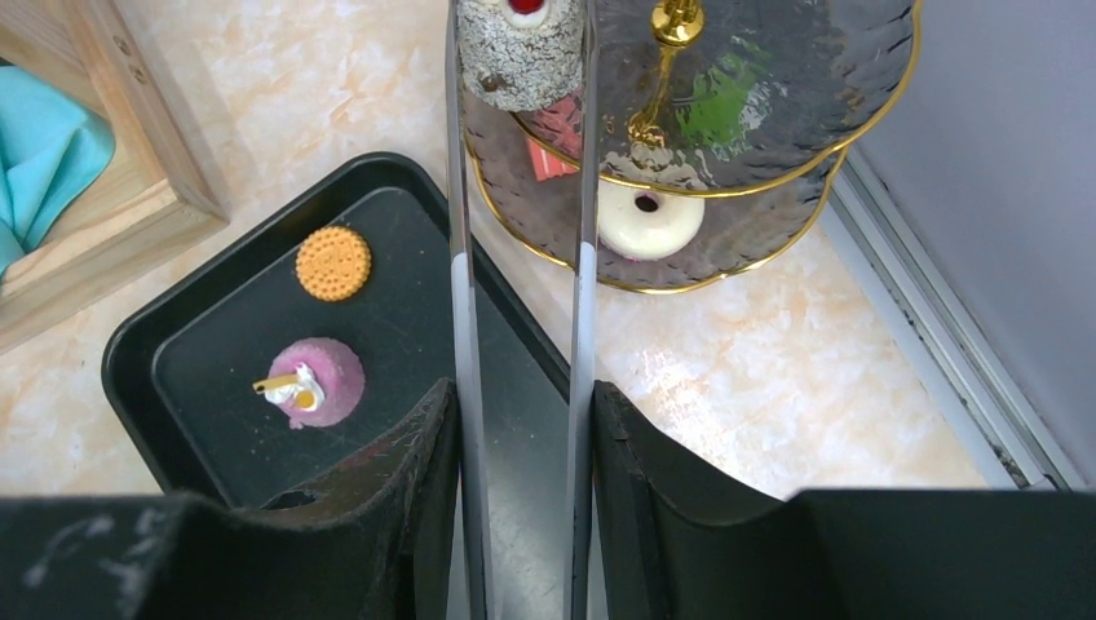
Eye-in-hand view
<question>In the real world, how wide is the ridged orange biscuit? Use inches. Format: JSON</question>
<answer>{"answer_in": 1.9}</answer>
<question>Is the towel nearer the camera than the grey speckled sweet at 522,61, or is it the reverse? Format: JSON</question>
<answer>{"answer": "grey speckled sweet"}</answer>
